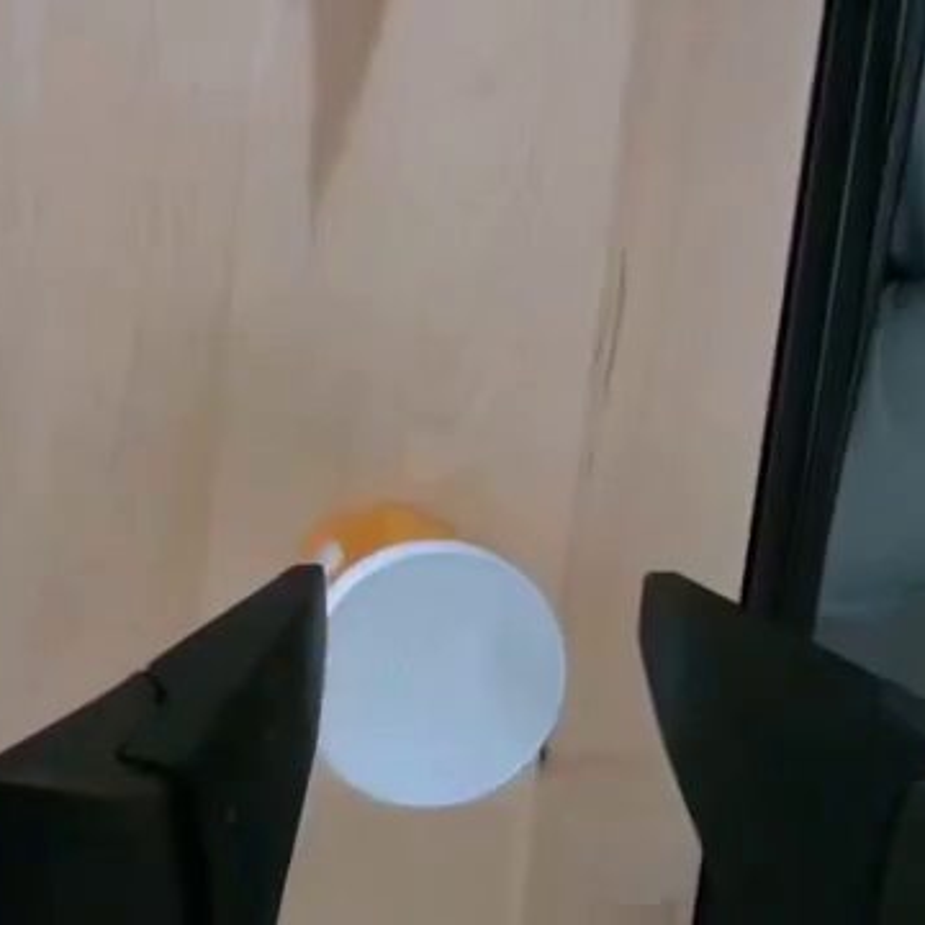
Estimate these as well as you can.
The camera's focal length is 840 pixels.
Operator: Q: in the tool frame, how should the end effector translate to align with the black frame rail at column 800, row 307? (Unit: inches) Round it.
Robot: 3 in right and 1 in up, roughly.
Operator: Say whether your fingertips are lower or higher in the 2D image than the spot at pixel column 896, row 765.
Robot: The fingertips are higher in the 2D image.
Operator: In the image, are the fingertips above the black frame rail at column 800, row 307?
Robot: No.
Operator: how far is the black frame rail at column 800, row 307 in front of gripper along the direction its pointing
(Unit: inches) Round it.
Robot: Roughly 5 in ahead of the tips.
